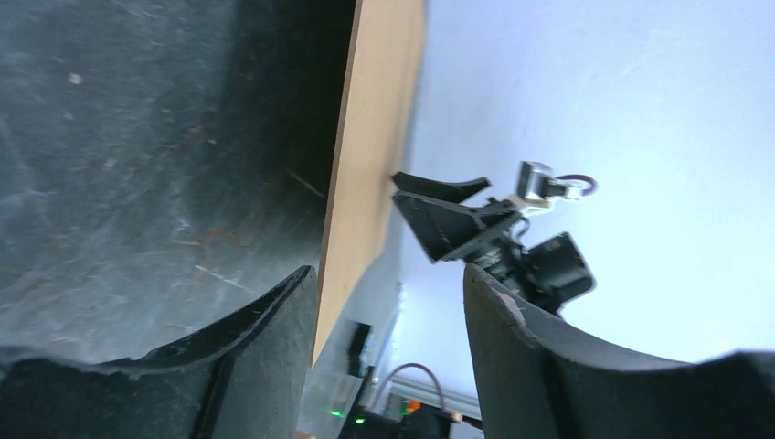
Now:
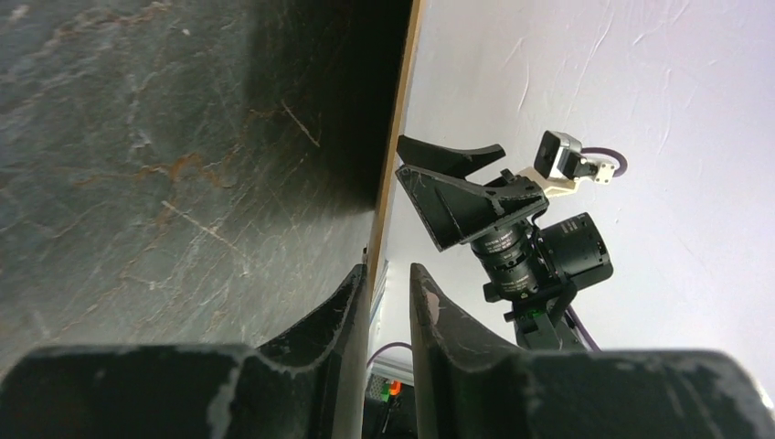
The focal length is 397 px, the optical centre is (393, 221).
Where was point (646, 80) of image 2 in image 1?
[637, 109]
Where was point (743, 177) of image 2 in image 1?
[741, 198]
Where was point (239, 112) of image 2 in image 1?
[254, 187]
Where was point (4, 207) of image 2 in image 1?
[97, 287]
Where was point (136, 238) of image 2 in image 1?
[177, 295]
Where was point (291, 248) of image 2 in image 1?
hidden
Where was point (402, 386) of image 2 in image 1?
[421, 405]
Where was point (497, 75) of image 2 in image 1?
[495, 109]
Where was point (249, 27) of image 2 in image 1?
[259, 123]
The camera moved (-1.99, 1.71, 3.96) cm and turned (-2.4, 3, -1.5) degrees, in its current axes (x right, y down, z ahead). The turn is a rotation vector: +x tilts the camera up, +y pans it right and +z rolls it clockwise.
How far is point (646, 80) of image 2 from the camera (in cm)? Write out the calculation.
Match in image 1: (637, 109)
Lens distortion: small
With the camera's turn undone = (637, 109) rotated by (2.4, -3, 1.5) degrees = (615, 101)
Parallax in x = 615 − 646 = -31 px
Pixels from centre = 615 − 393 = 222 px
Depth = (focal length × move right − pixels from centre × move ahead) / parallax = (397 × (-1.99) − 222 × 3.96) / (-31) = (-790.03 − 879.12) / (-31) = -1669.15 / (-31) = 53.8 cm
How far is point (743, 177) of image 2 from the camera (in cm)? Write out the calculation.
Match in image 1: (741, 198)
Lens distortion: small
With the camera's turn undone = (741, 198) rotated by (2.4, -3, 1.5) degrees = (707, 191)
Parallax in x = 707 − 743 = -36 px
Pixels from centre = 707 − 393 = 314 px
Depth = (focal length × move right − pixels from centre × move ahead) / parallax = (397 × (-1.99) − 314 × 3.96) / (-36) = (-790.03 − 1243.44) / (-36) = -2033.47 / (-36) = 56.5 cm
